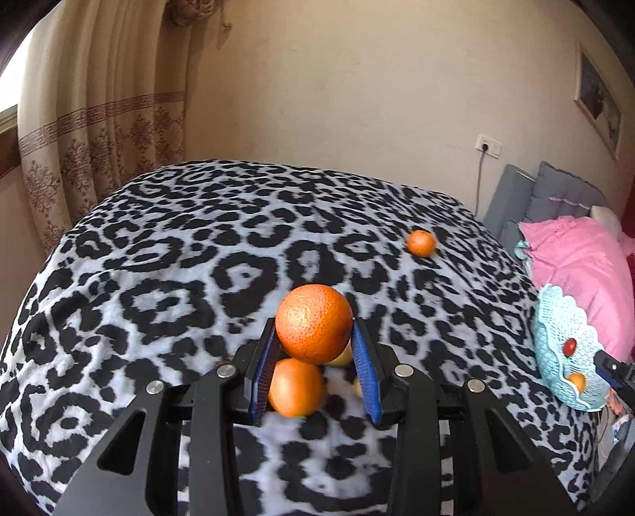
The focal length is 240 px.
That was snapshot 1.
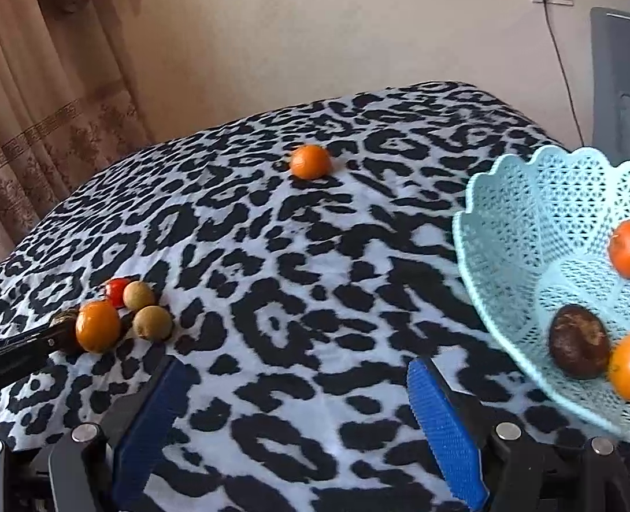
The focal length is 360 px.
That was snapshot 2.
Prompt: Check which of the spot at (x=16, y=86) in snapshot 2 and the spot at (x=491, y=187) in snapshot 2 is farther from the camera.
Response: spot at (x=16, y=86) in snapshot 2

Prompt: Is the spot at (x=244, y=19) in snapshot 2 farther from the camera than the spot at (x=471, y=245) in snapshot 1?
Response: yes

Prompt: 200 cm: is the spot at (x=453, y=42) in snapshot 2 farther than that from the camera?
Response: no

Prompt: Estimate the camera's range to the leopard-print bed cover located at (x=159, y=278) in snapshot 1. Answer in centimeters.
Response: 20.6

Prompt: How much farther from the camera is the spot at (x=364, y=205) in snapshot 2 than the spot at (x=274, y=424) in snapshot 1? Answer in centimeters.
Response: 16.0

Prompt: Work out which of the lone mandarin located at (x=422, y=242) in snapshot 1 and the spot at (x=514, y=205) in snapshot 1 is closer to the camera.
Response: lone mandarin located at (x=422, y=242) in snapshot 1

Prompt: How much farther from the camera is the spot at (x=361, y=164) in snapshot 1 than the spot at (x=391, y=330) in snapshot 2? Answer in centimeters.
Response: 87.3

